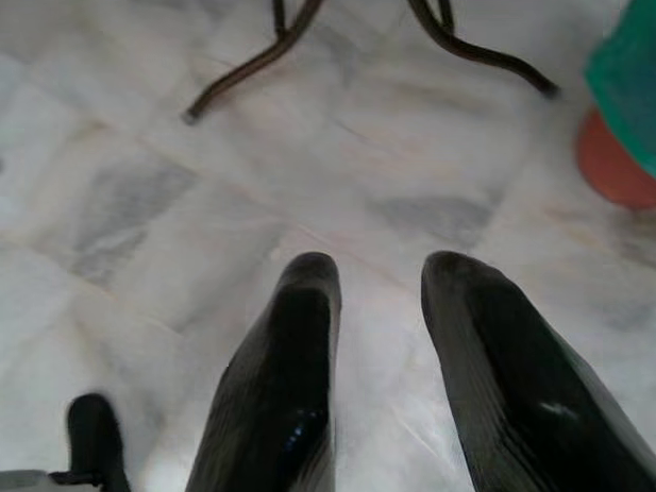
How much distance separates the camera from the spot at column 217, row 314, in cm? 67.4 centimeters
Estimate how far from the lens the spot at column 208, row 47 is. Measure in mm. 836 millimeters
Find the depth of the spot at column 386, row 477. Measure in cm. 59.5 centimeters
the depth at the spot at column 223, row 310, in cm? 67.5 centimeters
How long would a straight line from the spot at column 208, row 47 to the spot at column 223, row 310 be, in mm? 522 millimeters
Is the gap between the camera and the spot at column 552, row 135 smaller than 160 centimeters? yes
